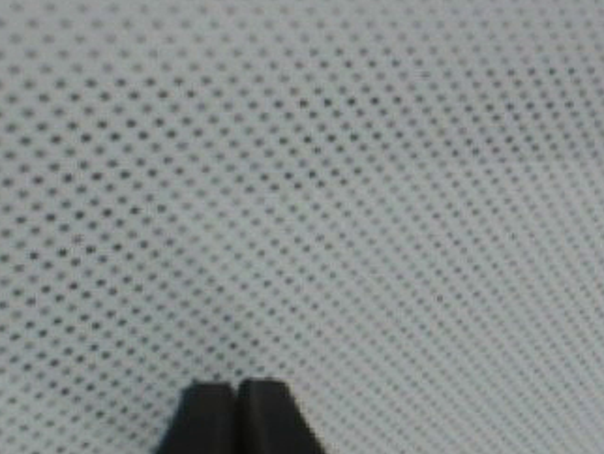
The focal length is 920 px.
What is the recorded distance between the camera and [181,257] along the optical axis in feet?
0.527

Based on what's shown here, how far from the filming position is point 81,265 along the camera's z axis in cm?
15.3

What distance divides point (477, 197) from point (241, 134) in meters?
0.052

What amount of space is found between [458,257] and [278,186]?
0.042 m

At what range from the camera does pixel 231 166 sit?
0.160 metres

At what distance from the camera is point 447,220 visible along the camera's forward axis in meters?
0.181

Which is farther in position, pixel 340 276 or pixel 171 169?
pixel 340 276

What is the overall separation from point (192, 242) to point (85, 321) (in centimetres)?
2.3

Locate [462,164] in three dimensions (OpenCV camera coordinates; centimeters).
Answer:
(3.0, -1.2, 17.9)

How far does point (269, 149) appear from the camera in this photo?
16.1cm

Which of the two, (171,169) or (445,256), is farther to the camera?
(445,256)

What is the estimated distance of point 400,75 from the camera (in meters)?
0.167

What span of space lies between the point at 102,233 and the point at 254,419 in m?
0.059

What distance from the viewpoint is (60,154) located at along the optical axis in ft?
0.478

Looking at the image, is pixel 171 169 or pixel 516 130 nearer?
pixel 171 169

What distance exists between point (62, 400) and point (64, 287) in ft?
0.066

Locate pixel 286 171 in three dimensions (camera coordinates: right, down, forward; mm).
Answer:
(-3, -10, 164)

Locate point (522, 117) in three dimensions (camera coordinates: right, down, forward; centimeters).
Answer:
(4.2, -2.1, 18.1)

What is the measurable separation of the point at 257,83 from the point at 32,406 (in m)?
0.067

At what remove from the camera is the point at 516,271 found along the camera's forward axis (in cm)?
19.1

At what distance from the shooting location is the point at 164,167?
0.506 ft
